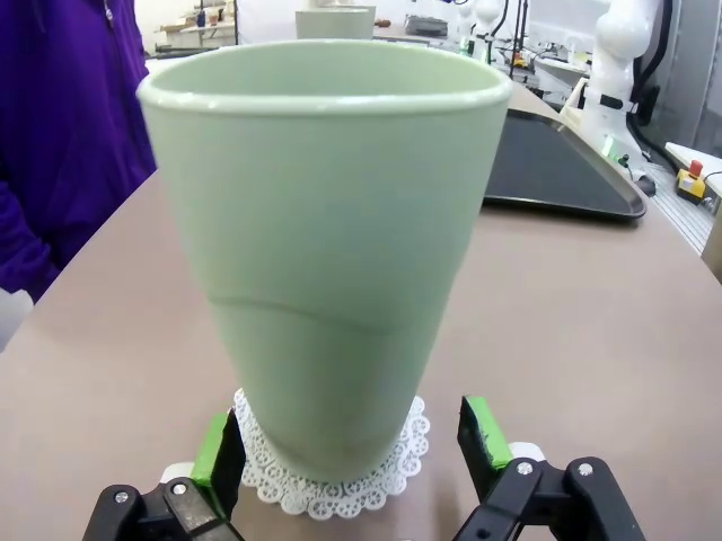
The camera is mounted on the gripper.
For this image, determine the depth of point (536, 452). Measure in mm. Around 110 mm.
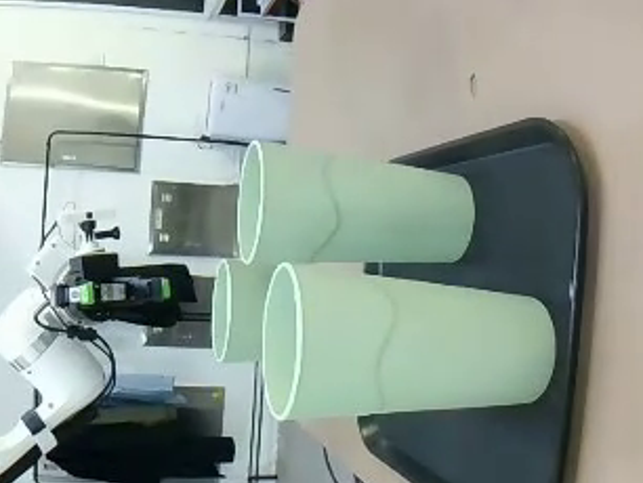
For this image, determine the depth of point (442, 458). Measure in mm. Around 553 mm.
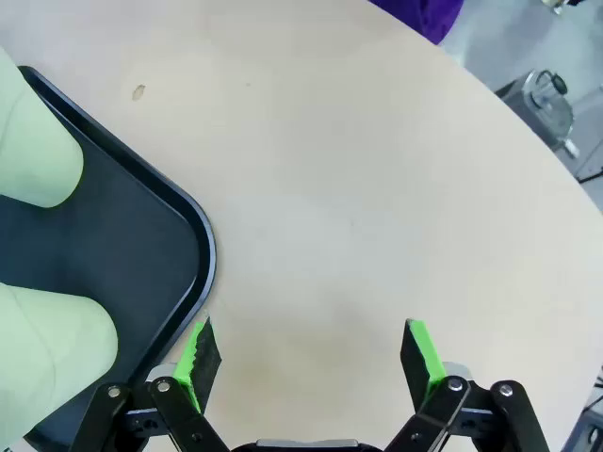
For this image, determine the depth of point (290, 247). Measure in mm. Around 255 mm.
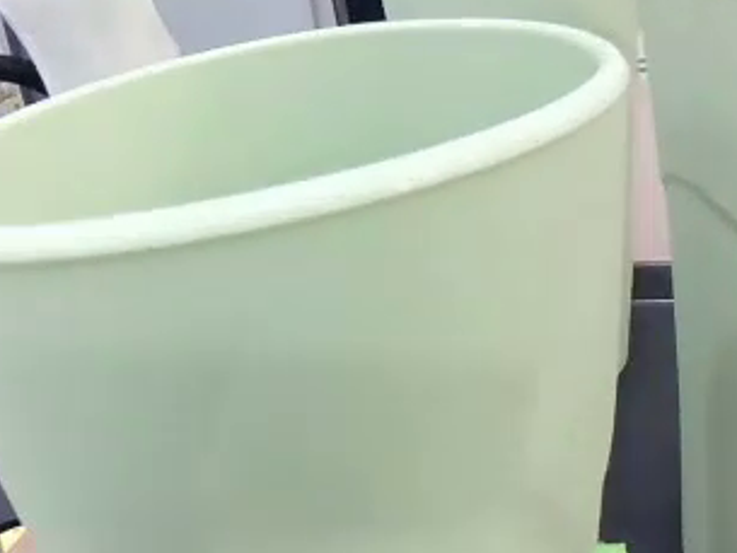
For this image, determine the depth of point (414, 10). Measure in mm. Around 262 mm.
